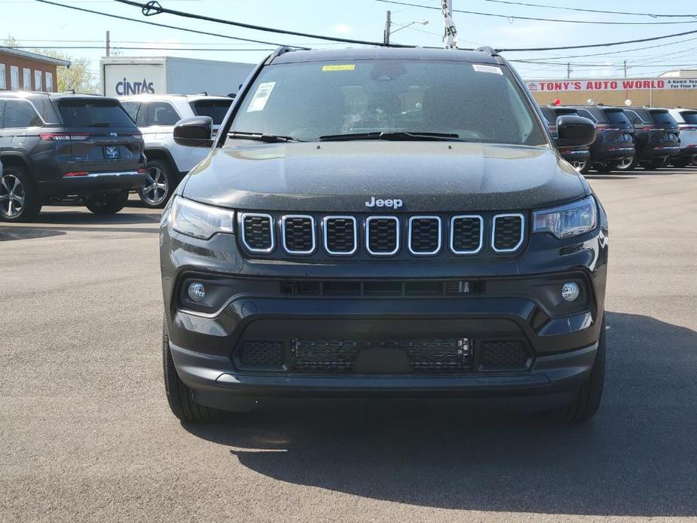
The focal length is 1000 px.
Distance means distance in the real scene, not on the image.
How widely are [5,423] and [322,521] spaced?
1.89 meters

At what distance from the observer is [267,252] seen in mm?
3703

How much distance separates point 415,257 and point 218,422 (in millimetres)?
1446

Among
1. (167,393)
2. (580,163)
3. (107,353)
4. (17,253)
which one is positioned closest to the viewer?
(167,393)

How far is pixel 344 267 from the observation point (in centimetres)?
363

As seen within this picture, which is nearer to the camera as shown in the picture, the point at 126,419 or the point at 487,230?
the point at 487,230

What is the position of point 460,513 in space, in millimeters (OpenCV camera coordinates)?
(389, 879, 3477)

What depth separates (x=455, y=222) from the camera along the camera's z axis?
3695 millimetres

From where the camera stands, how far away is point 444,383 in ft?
12.2

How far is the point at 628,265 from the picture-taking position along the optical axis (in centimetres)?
1009

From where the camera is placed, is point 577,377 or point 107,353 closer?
point 577,377

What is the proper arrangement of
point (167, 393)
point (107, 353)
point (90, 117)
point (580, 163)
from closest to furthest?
point (167, 393) < point (107, 353) < point (90, 117) < point (580, 163)

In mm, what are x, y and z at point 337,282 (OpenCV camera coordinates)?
(-39, 76, 3645)

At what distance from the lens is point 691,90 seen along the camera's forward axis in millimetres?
76188

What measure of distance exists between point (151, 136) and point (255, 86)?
38.3 feet

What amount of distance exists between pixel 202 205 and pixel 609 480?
6.22 feet

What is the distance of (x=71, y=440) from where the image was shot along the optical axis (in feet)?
14.1

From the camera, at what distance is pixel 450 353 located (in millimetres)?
3736

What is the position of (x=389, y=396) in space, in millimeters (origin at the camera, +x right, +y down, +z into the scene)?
(154, 501, 3715)

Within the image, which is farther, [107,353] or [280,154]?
[107,353]

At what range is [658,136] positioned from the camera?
1140 inches

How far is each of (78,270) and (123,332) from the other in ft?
10.8

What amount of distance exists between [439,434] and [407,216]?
116 cm
